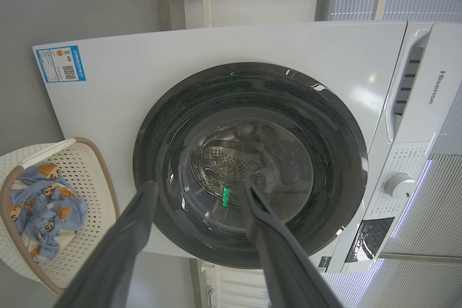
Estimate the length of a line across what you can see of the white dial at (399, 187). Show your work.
Real span ~ 4.9 cm
Endpoints: (392, 196), (409, 175)
Apparent span = sqrt((409 - 392)**2 + (196 - 175)**2) = 27 px
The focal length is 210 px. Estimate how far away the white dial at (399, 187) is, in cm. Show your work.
Distance = focal length * real span / apparent span = 210 * 4.9 / 27 = 38.1 cm
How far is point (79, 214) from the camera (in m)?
0.451
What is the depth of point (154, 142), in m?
0.389
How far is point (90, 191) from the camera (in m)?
0.469
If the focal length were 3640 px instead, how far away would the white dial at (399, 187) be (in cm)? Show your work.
Distance = focal length * real span / apparent span = 3640 * 4.9 / 27 = 660.6 cm
